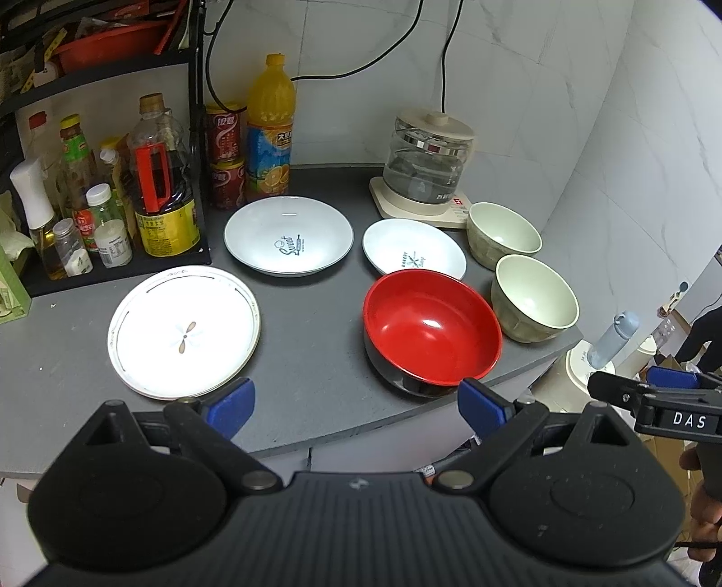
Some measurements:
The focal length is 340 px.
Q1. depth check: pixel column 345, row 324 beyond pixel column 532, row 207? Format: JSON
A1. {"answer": false}

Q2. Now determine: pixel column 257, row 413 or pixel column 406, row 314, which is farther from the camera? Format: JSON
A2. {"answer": "pixel column 406, row 314"}

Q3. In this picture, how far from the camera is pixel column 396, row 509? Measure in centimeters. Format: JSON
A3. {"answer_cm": 5.1}

